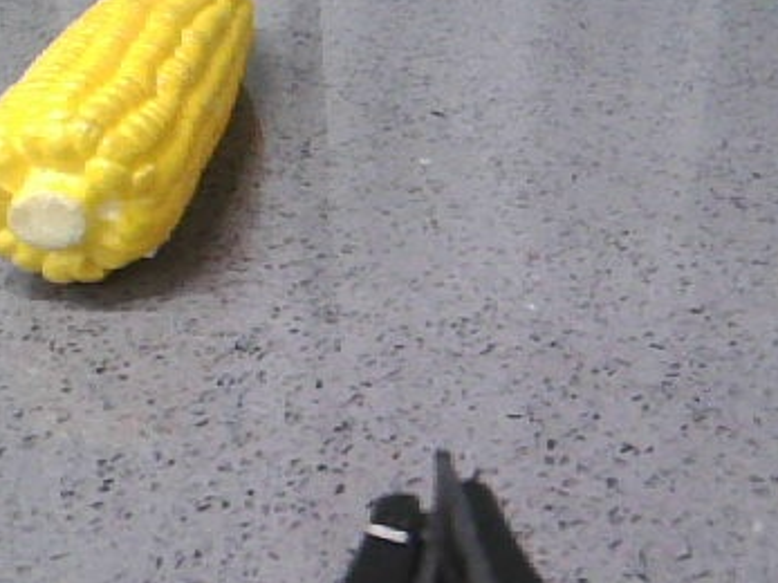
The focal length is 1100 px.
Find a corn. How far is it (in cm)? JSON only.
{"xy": [84, 162], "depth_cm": 24.2}
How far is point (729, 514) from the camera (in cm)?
20.3
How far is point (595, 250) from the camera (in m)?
0.28
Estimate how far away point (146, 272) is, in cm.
27.2
